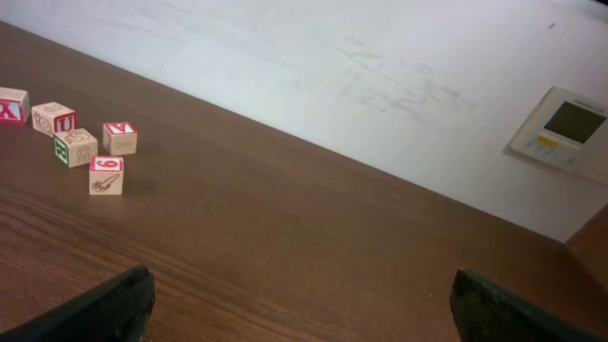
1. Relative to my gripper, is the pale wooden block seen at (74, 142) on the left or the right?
I'd say left.
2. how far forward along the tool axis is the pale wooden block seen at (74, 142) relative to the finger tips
The pale wooden block seen at (74, 142) is 0.24 m ahead.
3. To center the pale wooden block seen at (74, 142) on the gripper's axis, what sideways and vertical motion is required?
The sideways and vertical offset from the gripper's axis to the pale wooden block seen at (74, 142) is 0.25 m left and 0.04 m down.
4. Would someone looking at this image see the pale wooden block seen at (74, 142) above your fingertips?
Yes.
